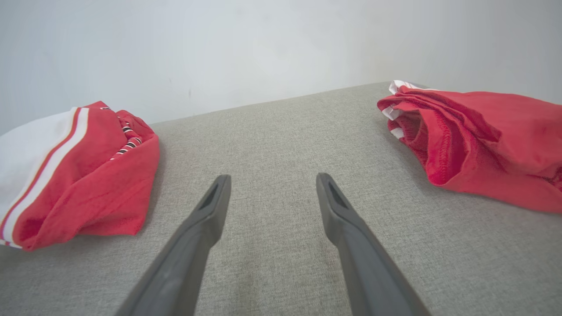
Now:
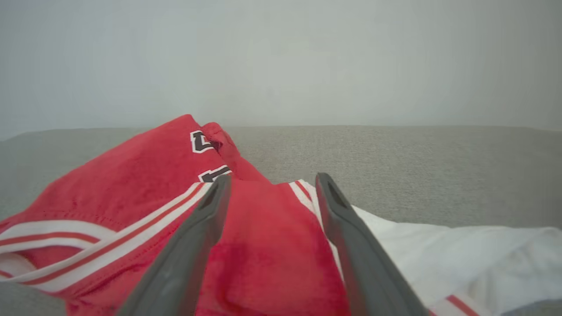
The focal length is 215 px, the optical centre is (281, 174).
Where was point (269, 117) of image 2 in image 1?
[190, 113]
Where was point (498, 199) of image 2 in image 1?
[329, 121]
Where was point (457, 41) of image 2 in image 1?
[319, 28]
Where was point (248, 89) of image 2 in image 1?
[165, 91]
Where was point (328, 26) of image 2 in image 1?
[219, 29]
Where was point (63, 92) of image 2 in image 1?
out of view
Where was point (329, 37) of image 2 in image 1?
[222, 37]
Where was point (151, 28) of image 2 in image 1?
[61, 49]
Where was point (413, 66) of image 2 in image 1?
[293, 52]
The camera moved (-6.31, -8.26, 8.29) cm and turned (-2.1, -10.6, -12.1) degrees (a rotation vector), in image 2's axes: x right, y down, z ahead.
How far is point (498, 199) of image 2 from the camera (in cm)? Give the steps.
In image 1: (329, 121)
Lens distortion: too large to triangulate
Depth by eye ≈ 18.4 cm
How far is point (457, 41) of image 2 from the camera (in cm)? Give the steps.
In image 1: (319, 28)
Lens distortion: too large to triangulate
Depth by eye ≈ 35.5 cm
